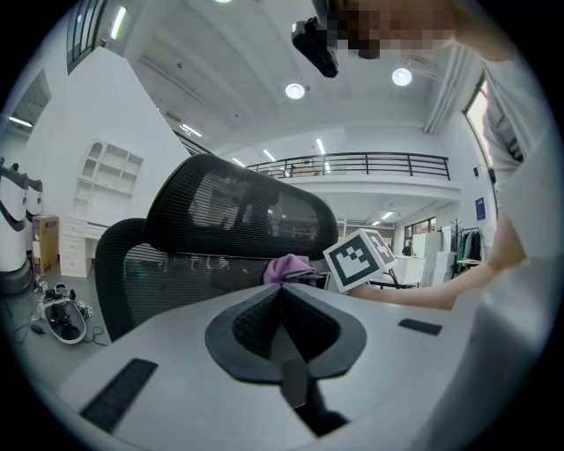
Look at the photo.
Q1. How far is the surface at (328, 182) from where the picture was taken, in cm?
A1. 341 cm

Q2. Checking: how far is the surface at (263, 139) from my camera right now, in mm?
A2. 5354 mm

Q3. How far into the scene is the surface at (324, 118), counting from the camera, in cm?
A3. 401 cm

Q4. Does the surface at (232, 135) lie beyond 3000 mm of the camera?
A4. Yep

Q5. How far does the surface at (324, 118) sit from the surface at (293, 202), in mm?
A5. 5479 mm

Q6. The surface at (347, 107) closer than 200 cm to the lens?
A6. Nope

